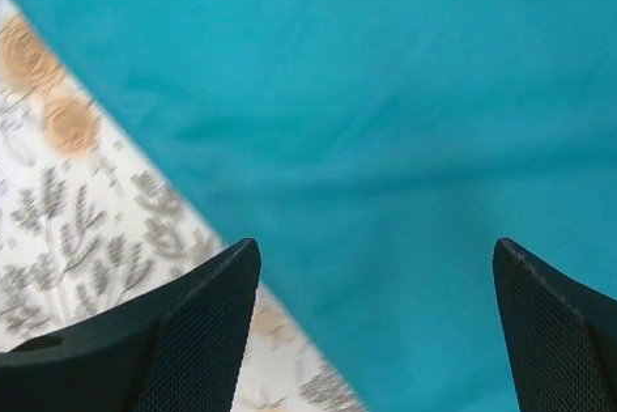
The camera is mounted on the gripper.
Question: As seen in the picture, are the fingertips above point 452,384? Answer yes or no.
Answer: Yes.

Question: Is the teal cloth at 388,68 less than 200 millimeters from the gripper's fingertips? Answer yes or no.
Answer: Yes.

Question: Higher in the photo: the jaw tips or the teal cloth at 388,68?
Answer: The teal cloth at 388,68.

